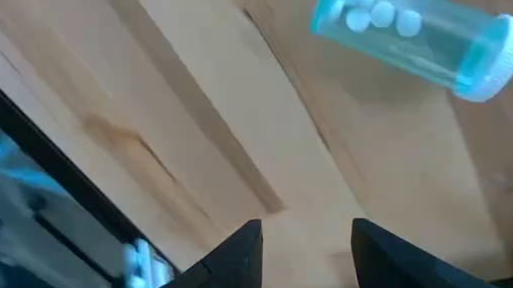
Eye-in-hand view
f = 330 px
Which of the image's two halves, left or right, should you print if you want the white cap at <510, 58> out of the print?
[a] left
[b] right
a
If every pixel's y were replaced by height minus y, which side would the bottle at <461, 46> land on, right or left?
[a] right
[b] left
a
